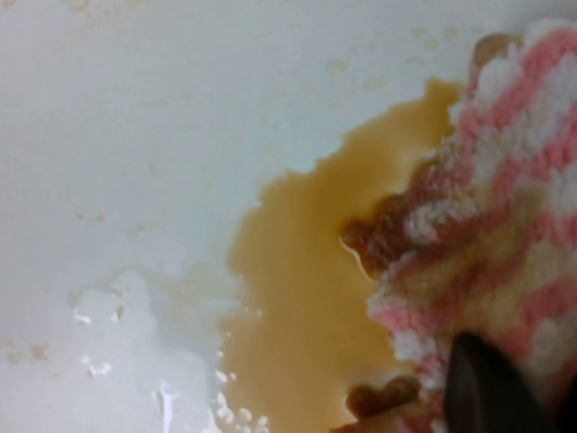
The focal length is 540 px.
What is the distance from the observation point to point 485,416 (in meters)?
0.081

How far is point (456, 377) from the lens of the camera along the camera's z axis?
109 millimetres

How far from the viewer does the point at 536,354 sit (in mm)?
102

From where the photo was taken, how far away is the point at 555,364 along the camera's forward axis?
98 millimetres

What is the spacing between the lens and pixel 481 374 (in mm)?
93

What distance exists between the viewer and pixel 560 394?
9.5 centimetres

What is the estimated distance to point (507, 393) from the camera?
0.087 metres

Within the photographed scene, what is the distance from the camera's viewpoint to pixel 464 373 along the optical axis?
101 mm

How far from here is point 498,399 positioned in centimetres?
8.5
